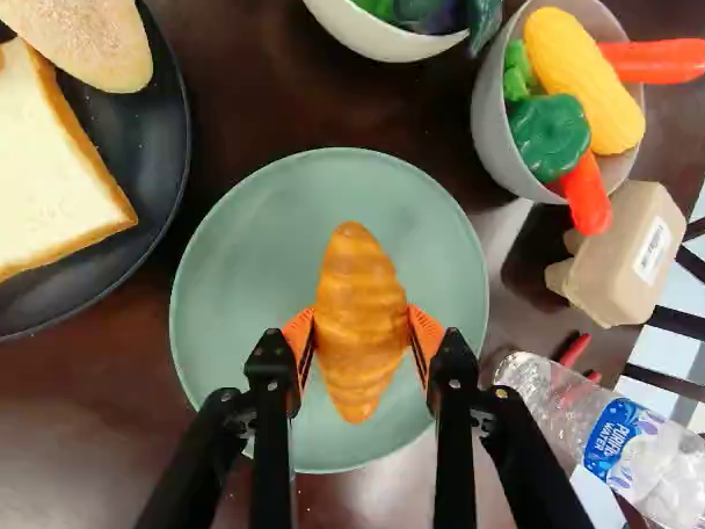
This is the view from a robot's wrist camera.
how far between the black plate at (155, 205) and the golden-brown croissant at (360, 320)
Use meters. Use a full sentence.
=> The distance from the black plate at (155, 205) to the golden-brown croissant at (360, 320) is 0.153 meters.
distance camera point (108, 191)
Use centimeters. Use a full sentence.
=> Point (108, 191) lies at roughly 16.8 centimeters from the camera.
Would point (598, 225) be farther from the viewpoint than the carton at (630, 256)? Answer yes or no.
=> No
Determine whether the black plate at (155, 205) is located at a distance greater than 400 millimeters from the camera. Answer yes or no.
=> No
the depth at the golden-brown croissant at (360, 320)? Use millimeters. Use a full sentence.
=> Relative to the camera, the golden-brown croissant at (360, 320) sits at a depth of 161 millimeters.
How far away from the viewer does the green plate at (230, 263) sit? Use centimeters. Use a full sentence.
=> From the viewpoint of this photo, the green plate at (230, 263) is 19.7 centimeters away.
